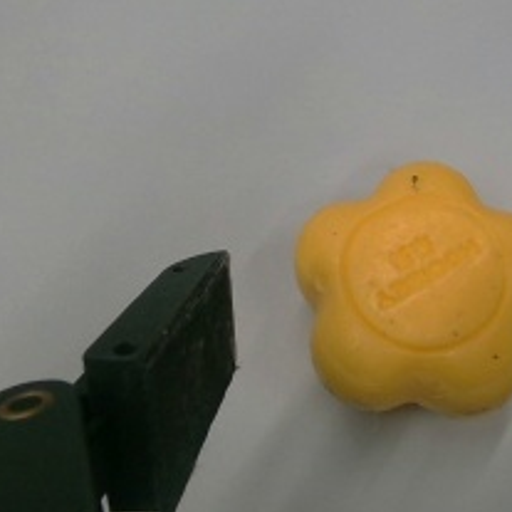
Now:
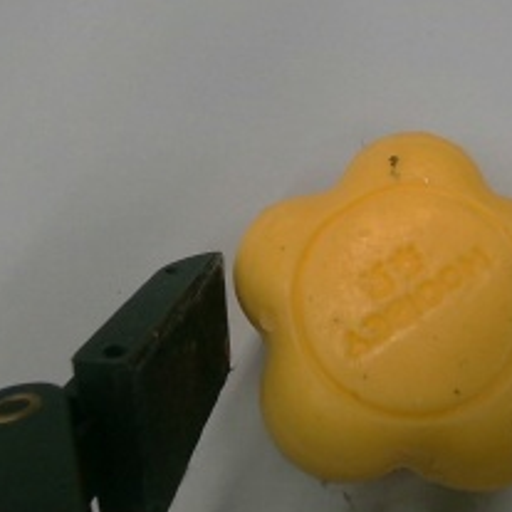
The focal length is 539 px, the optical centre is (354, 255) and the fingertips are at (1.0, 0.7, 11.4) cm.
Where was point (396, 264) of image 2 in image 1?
[415, 248]
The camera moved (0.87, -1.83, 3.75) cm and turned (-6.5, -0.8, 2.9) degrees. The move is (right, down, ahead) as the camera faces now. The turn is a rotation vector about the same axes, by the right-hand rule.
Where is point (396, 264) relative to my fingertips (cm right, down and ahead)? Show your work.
Same point in image 1: (415, 248)
Lens distortion: small
Without the rotation = (415, 248) rotated by (6.5, 0.8, -2.9) degrees = (421, 183)
Parallax in y = 183 - 264 = -81 px
Pixels from centre = 183 - 255 = -72 px
Depth = (focal length * move down - pixels from centre * move ahead) / parallax = (539 * (-1.83) - (-72) * 3.75) / (-81) = (-986.37 - (-270)) / (-81) = -716.37 / (-81) = 8.8 cm
Right of the camera = (x - centre x) * depth / focal length = (396 - 354) * 8.8 / 539 = 0.7 cm
Down from the camera = (y - centre y) * depth / focal length = (264 - 255) * 8.8 / 539 = 0.1 cm
From the fingertips = (right, down, depth) - fingertips = (0.7, 0.1, 8.8) - (1.0, 0.7, 11.4) = (-0.3, -0.6, -2.6) cm
Would the fingertips close on that exact spot? maybe
